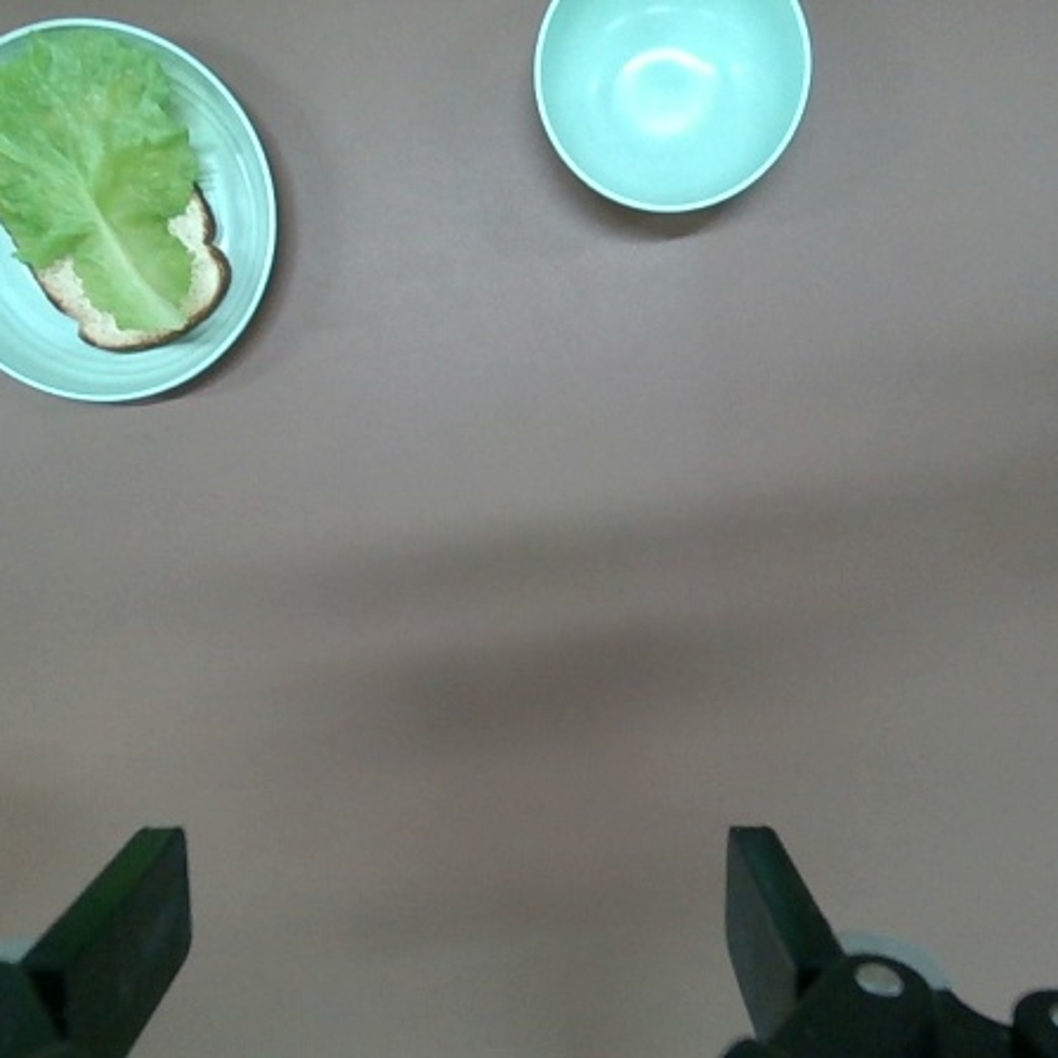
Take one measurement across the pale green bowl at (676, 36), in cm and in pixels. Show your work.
Physical size ≈ 13.6 cm
Edge pixels: (534, 68), (811, 68)
Apparent size = 811 - 534 = 277 px
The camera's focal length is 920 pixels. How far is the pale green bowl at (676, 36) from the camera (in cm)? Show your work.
Depth = focal length · physical size / apparent size = 920 · 13.6 / 277 = 45.2 cm
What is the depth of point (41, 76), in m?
0.473
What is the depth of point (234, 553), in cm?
54.1
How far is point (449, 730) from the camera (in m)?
0.555
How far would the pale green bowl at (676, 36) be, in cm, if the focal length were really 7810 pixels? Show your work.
Depth = focal length · physical size / apparent size = 7810 · 13.6 / 277 = 383.5 cm
